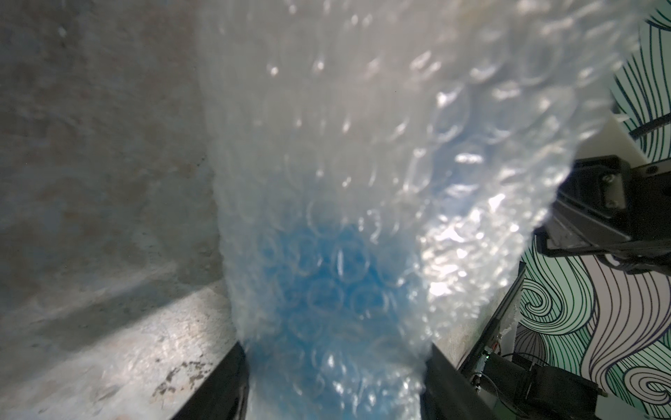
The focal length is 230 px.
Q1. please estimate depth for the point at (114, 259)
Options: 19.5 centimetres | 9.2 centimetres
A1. 9.2 centimetres

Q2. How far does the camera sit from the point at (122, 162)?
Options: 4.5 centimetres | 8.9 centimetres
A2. 8.9 centimetres

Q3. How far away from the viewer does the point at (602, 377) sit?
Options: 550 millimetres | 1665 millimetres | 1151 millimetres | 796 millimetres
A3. 550 millimetres

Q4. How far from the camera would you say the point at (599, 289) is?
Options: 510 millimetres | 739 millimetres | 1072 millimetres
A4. 510 millimetres

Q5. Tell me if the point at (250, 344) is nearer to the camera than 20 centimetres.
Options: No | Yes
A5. Yes

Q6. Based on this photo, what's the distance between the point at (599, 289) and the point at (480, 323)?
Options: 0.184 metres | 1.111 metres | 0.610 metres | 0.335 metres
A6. 0.335 metres

